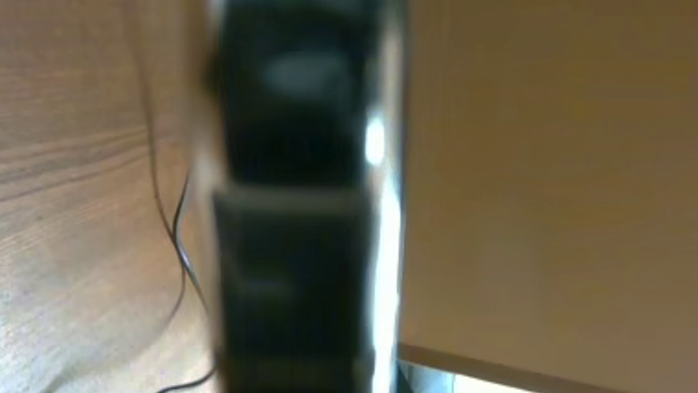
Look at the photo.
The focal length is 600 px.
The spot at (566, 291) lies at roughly 824 mm from the camera.
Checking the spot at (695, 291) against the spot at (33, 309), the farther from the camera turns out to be the spot at (695, 291).
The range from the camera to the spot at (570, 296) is 824 mm.
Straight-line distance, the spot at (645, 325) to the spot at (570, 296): 103 mm.
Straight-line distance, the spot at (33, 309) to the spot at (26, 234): 46 mm.
